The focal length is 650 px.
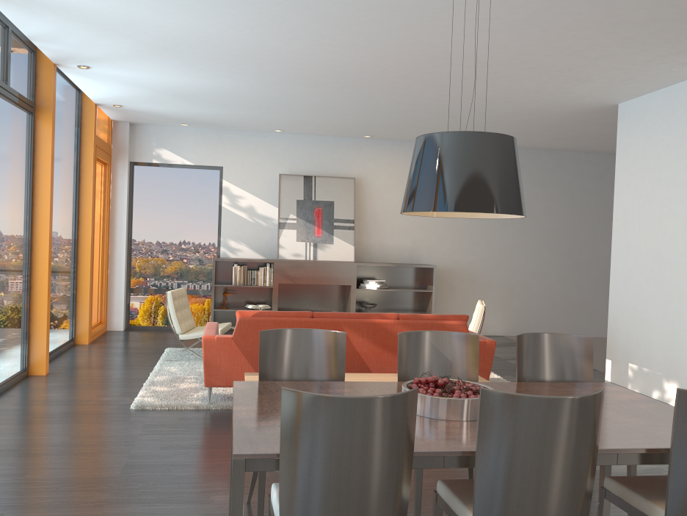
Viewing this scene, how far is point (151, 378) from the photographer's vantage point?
6506mm

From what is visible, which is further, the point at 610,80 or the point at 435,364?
the point at 610,80

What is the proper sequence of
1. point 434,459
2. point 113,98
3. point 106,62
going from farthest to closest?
point 113,98
point 106,62
point 434,459

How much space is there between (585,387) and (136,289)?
7847 millimetres

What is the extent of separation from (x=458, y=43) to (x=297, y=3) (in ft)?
4.92

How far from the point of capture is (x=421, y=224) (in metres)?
10.7

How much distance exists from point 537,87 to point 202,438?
15.8ft

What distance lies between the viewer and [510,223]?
1095cm

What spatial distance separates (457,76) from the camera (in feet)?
21.3

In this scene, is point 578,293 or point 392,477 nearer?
point 392,477

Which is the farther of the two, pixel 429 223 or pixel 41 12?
pixel 429 223

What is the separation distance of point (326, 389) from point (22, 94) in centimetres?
471

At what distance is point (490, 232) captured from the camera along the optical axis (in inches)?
429

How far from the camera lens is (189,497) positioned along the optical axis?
3.63m

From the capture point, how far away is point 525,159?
36.0ft

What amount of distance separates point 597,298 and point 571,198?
1784 millimetres

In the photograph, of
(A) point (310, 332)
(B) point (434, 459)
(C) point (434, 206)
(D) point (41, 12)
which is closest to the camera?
(B) point (434, 459)

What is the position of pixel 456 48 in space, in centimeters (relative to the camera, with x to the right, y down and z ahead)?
(96, -178, 558)

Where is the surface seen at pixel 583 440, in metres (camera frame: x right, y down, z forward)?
(0.83, 0.63, 2.27)

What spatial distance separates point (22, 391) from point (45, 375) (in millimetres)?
676

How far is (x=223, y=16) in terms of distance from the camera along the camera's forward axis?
4.97 metres

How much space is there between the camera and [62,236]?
777cm

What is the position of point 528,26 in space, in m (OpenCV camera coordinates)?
(1.41, -1.75, 4.96)
